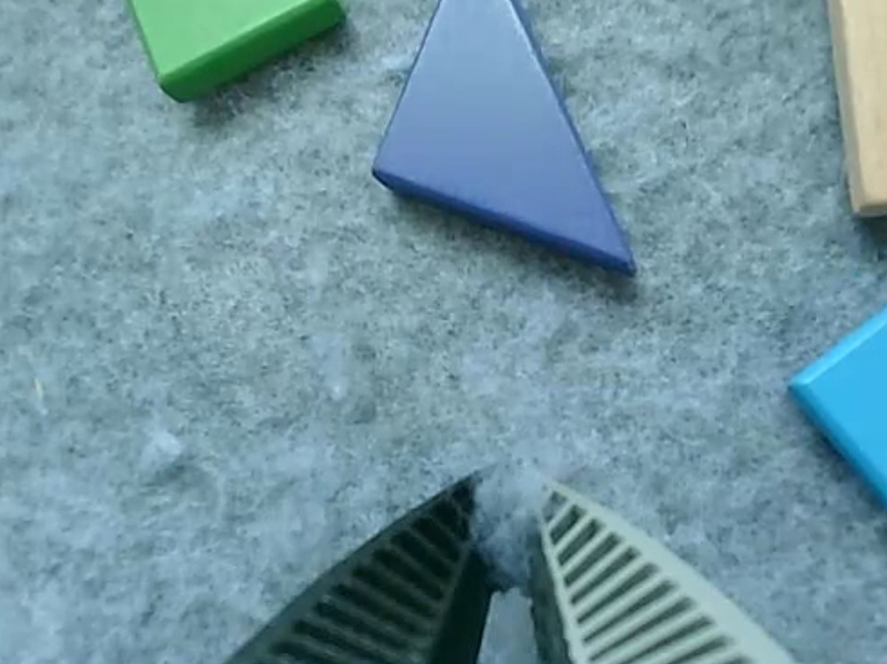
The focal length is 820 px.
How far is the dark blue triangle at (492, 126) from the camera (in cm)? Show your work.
Real size: about 3.2 cm
Edges: (379, 178), (561, 96)
Size in pixels = sqrt((561 - 379)^2 + (178 - 96)^2) = 200 px
Depth = focal length * real size / size in pixels = 820 * 3.2 / 200 = 13.1 cm
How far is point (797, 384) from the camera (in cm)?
12.0
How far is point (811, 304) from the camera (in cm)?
12.9
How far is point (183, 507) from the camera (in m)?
0.143
